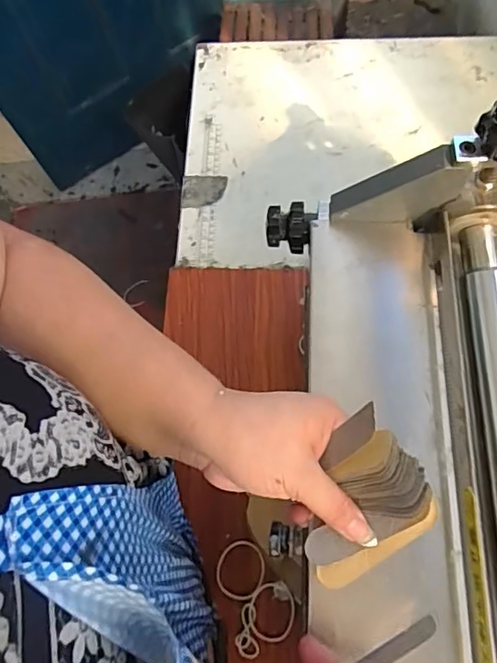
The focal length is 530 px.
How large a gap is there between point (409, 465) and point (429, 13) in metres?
1.125

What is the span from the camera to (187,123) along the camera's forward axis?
0.754 meters

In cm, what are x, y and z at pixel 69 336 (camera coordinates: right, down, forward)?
(-11.1, 0.0, 33.8)

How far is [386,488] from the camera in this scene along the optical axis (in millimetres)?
313

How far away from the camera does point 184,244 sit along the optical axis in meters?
0.677

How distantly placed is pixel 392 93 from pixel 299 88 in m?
0.135

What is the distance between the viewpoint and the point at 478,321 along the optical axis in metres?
0.379

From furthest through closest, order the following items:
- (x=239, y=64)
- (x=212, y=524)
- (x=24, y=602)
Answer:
1. (x=239, y=64)
2. (x=212, y=524)
3. (x=24, y=602)

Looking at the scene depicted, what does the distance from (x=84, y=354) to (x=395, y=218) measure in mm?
267

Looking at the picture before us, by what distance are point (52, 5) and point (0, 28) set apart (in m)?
0.194

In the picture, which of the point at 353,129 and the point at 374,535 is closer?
the point at 374,535

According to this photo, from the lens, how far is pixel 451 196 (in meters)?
0.392

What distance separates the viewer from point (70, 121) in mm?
1423

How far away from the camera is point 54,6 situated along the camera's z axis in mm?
1261

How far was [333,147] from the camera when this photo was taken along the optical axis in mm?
704

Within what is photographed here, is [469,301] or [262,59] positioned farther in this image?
[262,59]

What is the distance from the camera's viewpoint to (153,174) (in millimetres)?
1714

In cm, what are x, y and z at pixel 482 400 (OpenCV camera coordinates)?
(16.1, 4.4, 36.9)

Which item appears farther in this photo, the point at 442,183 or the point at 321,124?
the point at 321,124

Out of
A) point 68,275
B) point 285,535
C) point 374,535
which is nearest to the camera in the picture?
point 374,535

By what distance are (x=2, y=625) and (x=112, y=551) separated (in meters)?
0.063

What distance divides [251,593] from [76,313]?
0.350 m

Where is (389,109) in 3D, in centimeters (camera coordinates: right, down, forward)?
(20.1, -31.8, 70.8)
